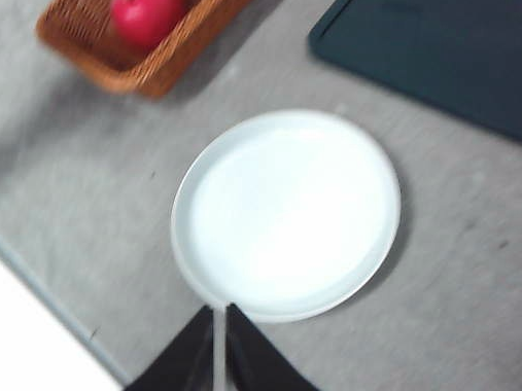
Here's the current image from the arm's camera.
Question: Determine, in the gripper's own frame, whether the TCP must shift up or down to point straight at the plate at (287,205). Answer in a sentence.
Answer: Shift down.

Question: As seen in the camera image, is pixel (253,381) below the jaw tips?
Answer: Yes.

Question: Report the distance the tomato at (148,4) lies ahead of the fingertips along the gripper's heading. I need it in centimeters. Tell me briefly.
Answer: 39.1cm along the approach axis.

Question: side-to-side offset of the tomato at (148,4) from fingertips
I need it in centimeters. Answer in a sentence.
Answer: I'd say 6.7cm to the left.

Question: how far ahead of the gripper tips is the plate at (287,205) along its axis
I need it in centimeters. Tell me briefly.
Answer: 25.9cm along the approach axis.

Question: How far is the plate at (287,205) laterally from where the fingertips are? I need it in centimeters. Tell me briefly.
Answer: 5.9cm to the right, roughly.

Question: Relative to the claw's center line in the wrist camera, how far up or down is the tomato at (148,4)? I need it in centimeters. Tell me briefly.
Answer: A correction of 9.3cm up.

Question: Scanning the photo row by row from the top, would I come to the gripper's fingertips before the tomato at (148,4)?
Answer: No.

